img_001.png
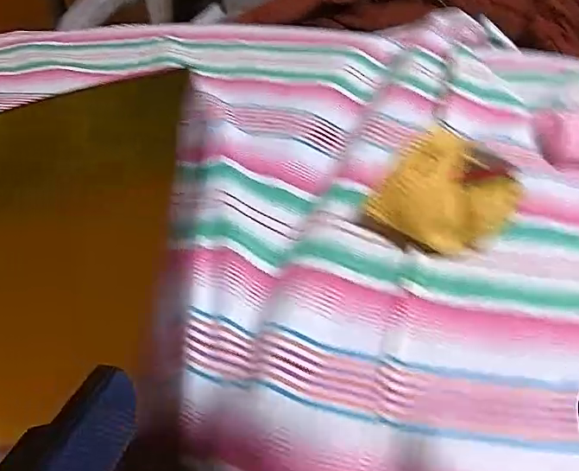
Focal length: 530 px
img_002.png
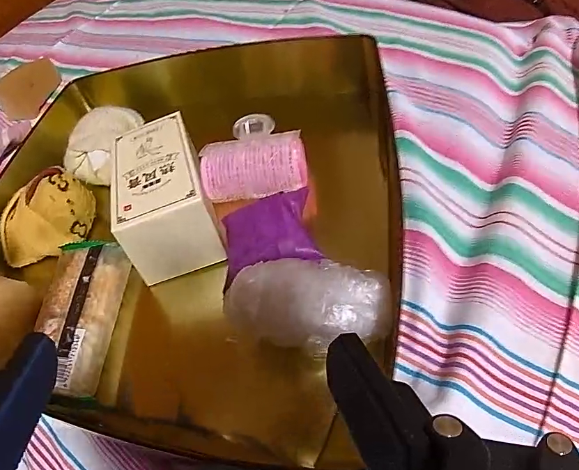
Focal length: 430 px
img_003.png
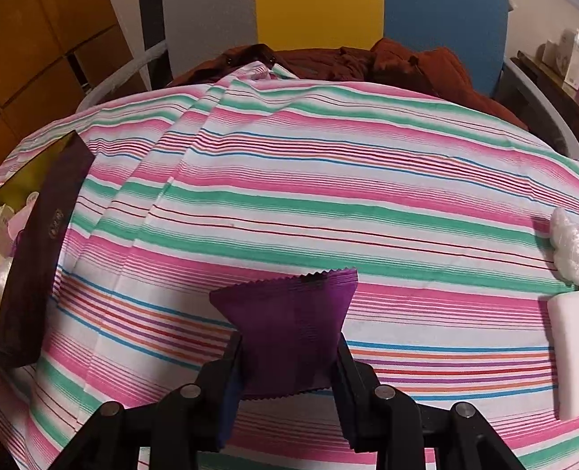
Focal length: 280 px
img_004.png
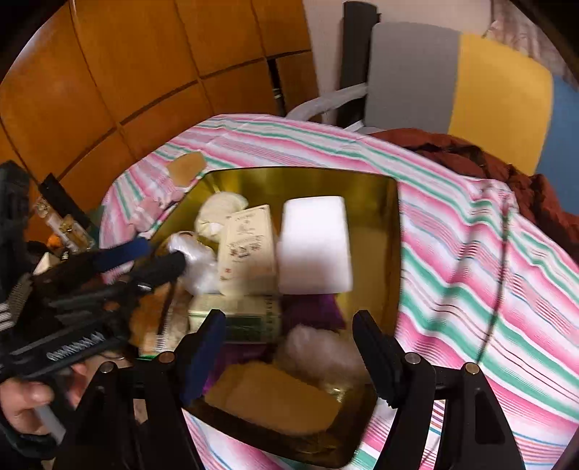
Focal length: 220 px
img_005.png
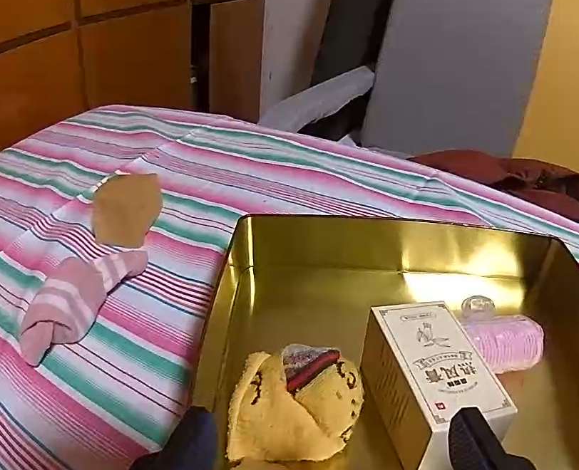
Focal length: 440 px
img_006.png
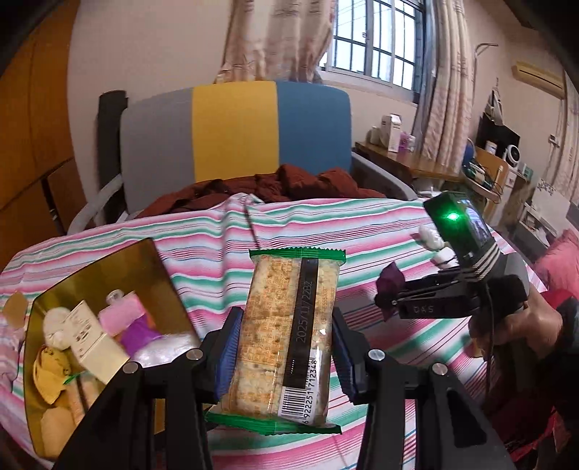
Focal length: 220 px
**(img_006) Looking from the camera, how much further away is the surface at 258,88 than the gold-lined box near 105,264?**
51.9 centimetres.

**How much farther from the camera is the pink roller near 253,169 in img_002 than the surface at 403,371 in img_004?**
19.0 centimetres.

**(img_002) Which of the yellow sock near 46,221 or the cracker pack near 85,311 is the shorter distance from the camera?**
The cracker pack.

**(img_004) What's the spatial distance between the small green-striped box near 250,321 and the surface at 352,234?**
15.1 centimetres.

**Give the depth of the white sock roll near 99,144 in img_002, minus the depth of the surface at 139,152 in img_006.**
-49.2 centimetres.

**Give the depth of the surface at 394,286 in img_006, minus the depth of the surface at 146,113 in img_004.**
-34.4 centimetres.

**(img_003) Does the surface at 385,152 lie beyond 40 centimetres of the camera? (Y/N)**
N.

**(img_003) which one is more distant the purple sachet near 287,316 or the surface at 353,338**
The surface at 353,338.

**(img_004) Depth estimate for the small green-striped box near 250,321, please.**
17.0 centimetres.

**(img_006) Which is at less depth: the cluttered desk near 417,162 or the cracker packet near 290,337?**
The cracker packet.

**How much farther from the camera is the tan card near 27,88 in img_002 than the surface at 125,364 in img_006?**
34.6 centimetres.

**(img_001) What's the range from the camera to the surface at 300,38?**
48.5 centimetres.

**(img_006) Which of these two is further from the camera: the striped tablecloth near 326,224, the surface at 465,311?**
The striped tablecloth near 326,224.

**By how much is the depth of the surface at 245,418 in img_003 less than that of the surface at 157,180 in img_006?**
73.0 centimetres.

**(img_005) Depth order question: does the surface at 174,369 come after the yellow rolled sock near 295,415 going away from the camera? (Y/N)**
Y.

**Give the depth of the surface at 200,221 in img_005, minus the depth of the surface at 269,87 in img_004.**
-48.8 centimetres.

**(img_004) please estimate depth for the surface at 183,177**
39.7 centimetres.

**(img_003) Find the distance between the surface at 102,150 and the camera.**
29.2 centimetres.

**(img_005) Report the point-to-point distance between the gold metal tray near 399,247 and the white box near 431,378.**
16.0 centimetres.

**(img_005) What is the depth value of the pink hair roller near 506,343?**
25.8 centimetres.

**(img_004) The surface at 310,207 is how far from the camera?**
20.5 centimetres.

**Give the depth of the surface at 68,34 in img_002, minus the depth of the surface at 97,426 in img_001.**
44.3 centimetres.

